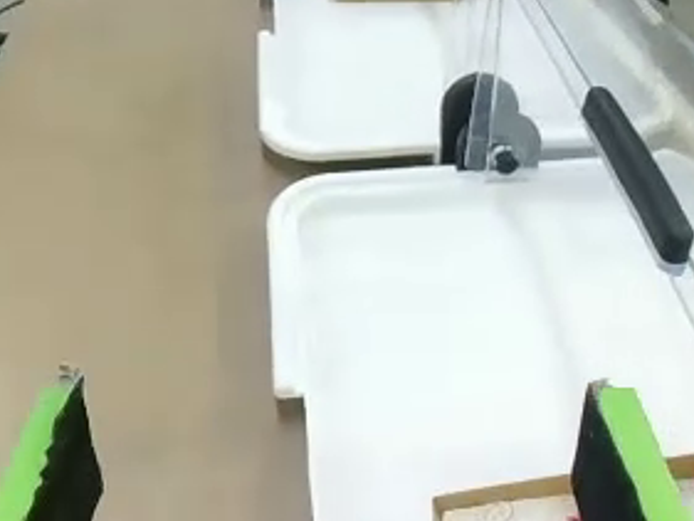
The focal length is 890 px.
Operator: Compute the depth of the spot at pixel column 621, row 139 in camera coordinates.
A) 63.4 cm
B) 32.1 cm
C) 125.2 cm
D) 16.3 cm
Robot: B
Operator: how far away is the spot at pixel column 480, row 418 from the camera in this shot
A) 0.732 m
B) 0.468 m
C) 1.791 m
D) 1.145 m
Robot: B
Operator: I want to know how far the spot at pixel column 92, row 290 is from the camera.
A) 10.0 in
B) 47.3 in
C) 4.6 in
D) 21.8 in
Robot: D
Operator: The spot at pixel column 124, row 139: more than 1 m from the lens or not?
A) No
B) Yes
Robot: A
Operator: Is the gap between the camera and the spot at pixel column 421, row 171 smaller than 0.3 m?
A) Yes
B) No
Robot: B
